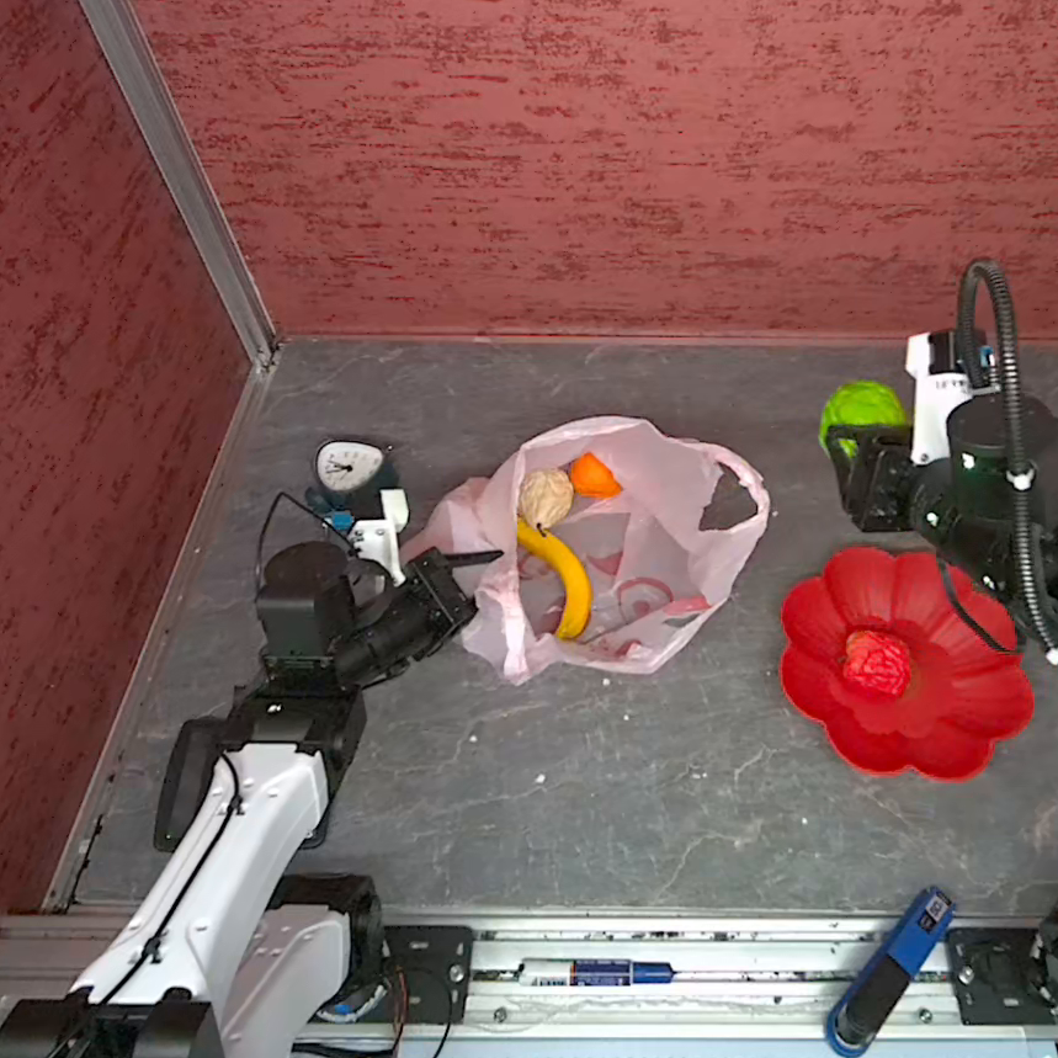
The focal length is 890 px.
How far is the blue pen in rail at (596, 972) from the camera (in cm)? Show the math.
Edges: (519, 972), (674, 972)
True size ≈ 13.1 cm
Size in the image = 674 - 519 = 155 px
Depth = focal length * true size / size in the image = 890 * 13.1 / 155 = 75.2 cm
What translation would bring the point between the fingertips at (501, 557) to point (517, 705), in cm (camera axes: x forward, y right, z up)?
9.4, 0.1, -16.4
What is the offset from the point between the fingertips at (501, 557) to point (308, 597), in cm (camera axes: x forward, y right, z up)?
-19.9, -10.1, 0.1
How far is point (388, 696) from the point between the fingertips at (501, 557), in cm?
22.3
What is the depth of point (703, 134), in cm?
101.2
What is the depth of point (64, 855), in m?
0.863
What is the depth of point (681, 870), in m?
0.814
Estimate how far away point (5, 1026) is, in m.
0.405
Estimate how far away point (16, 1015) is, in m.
0.408
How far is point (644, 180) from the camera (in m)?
1.062
